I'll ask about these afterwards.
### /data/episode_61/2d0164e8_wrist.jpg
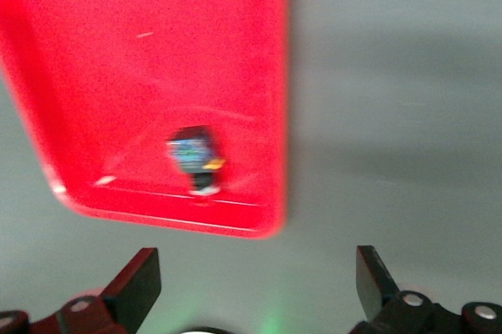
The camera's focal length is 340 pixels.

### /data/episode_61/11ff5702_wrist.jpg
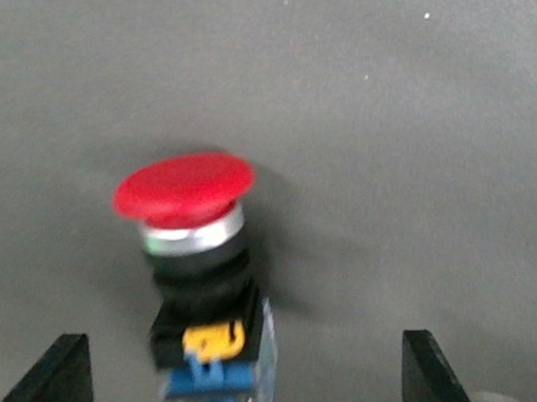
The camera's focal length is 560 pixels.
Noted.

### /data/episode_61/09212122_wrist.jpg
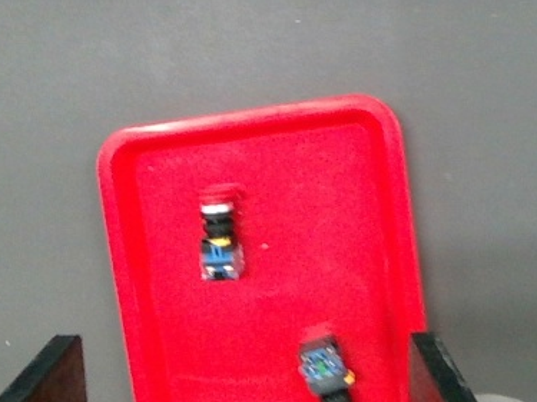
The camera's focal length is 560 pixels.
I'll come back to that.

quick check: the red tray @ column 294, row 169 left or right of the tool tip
Hmm, right.
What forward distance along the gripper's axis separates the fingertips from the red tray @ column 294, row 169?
Something like 33.6 centimeters.
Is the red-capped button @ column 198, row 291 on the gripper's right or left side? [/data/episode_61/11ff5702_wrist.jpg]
Easy: left.
